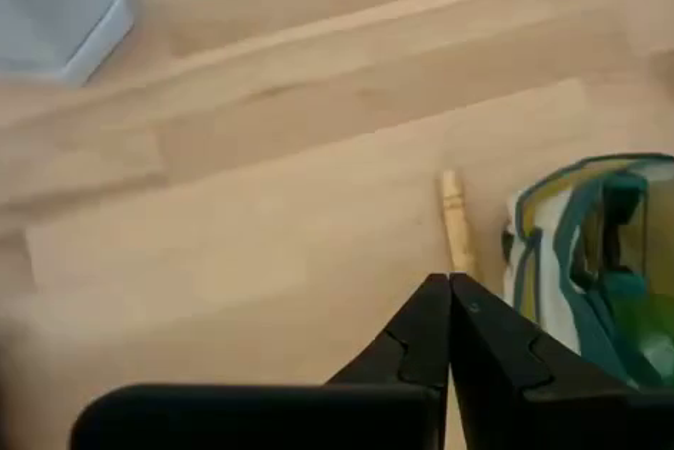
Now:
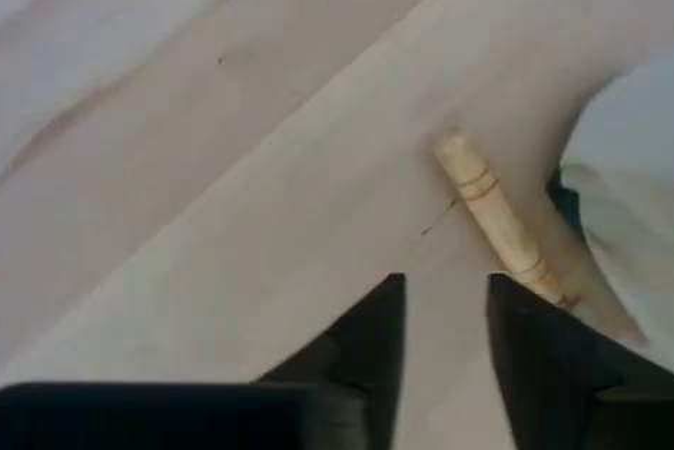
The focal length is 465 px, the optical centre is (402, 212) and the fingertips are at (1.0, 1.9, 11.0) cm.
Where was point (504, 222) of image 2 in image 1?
[459, 231]
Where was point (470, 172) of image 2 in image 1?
[449, 193]
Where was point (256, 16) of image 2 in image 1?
[383, 80]
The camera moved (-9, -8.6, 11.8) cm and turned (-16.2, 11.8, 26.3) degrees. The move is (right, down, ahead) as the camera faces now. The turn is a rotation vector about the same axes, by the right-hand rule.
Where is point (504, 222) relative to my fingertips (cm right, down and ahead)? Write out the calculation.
In image 1: (459, 231)
Lens distortion: small
Corrected for the turn = (459, 231) rotated by (16.2, -11.8, -26.3) degrees = (338, 95)
Disparity in x = 338 − 504 = -166 px
Pixels from centre = 338 − 402 = -64 px
Depth = (focal length × move right − pixels from centre × move ahead) / disparity = (465 × (-9) − (-64) × 11.8) / (-166) = (-4185 − (-755.2)) / (-166) = -3429.8 / (-166) = 20.7 cm
Right of the camera = (x − centre x) × depth / focal length = (504 − 402) × 20.7 / 465 = 4.5 cm
Down from the camera = (y − centre y) × depth / focal length = (222 − 212) × 20.7 / 465 = 0.4 cm
Offset = (right, down, depth) − fingertips = (4.5, 0.4, 20.7) − (1.0, 1.9, 11.0) = (3.5, -1.5, 9.7) cm
Between the fingers? no
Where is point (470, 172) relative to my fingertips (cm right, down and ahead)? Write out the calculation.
In image 1: (449, 193)
Lens distortion: small
Corrected for the turn = (449, 193) rotated by (16.2, -11.8, -26.3) degrees = (310, 62)
Disparity in x = 310 − 470 = -160 px
Pixels from centre = 310 − 402 = -92 px
Depth = (focal length × move right − pixels from centre × move ahead) / disparity = (465 × (-9) − (-92) × 11.8) / (-160) = (-4185 − (-1085.6)) / (-160) = -3099.4 / (-160) = 19.4 cm
Right of the camera = (x − centre x) × depth / focal length = (470 − 402) × 19.4 / 465 = 2.8 cm
Down from the camera = (y − centre y) × depth / focal length = (172 − 212) × 19.4 / 465 = -1.7 cm
Offset = (right, down, depth) − fingertips = (2.8, -1.7, 19.4) − (1.0, 1.9, 11.0) = (1.8, -3.6, 8.4) cm
Between the fingers? no
